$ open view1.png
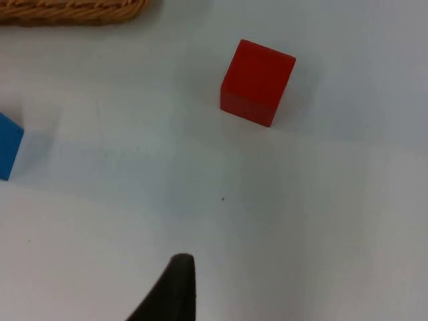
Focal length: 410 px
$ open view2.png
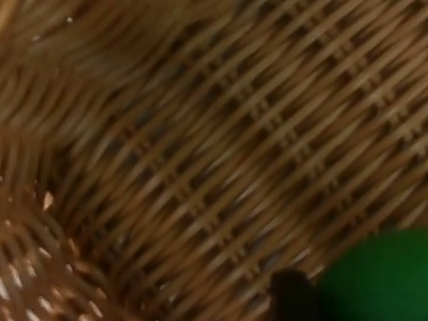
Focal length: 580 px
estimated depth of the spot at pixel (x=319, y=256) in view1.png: 34.1 centimeters.
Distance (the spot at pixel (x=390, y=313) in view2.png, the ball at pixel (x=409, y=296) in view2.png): 0.4 centimeters.
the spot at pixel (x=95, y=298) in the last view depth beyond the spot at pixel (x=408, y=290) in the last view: 4.7 centimeters.
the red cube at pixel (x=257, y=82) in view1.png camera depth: 32.8 centimeters.
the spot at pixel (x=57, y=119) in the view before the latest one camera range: 37.2 centimeters.
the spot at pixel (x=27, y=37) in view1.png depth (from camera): 39.2 centimeters.
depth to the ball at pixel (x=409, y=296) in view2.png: 10.3 centimeters.
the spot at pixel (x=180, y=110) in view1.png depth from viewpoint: 37.3 centimeters.
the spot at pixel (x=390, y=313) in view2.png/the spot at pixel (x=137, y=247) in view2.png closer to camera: The spot at pixel (x=390, y=313) in view2.png.
